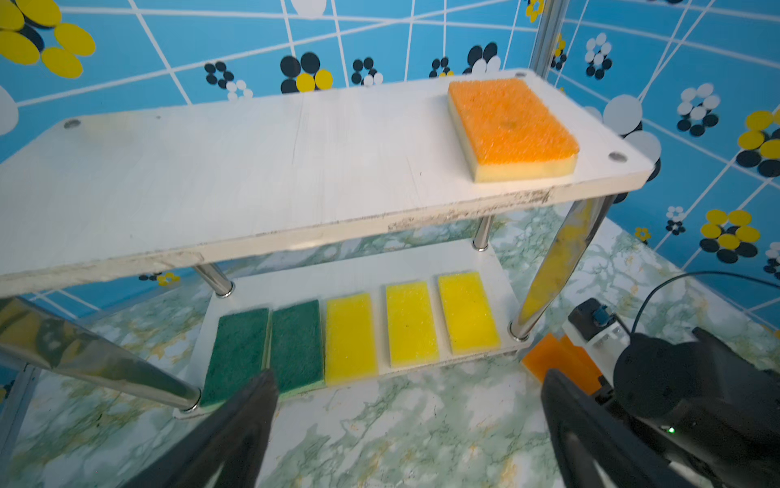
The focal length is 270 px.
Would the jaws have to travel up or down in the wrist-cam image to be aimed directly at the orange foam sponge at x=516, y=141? up
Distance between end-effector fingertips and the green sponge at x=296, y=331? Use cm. 35.4
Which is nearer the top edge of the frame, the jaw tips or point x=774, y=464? the jaw tips
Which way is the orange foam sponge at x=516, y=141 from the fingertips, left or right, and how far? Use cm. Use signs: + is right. +7.7
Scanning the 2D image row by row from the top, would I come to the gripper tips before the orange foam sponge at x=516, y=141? no
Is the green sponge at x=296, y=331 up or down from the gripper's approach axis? down
